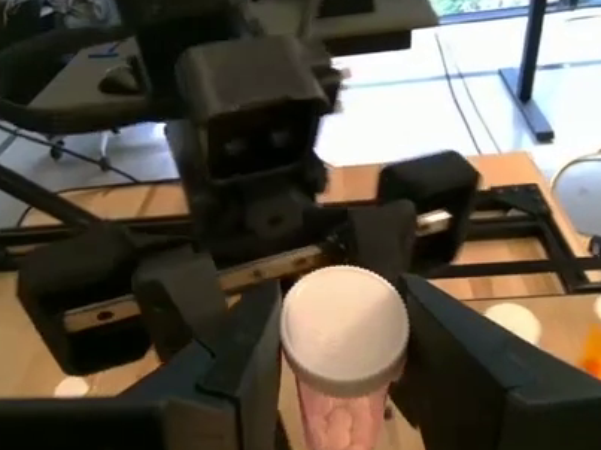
Question: What is the depth value of the white cap at (346, 324), in centimeters?
Answer: 9.4

Question: what depth is the pink medicine bottle at (343, 379) at
Measure in centimeters.
Answer: 8.7

Question: distance from pixel (272, 63) to pixel (421, 143), in centimeters?
Answer: 225.4

Question: depth of pixel (15, 370)
Measure in centimeters.
Answer: 52.7

Question: Measure the straight-line distance from the pink medicine bottle at (343, 379) to the white cap at (346, 324). Measure in centimeters.
Answer: 1.1

Question: What's the length of the vector from pixel (401, 330) to pixel (485, 394), in centimeters?
Answer: 2.8

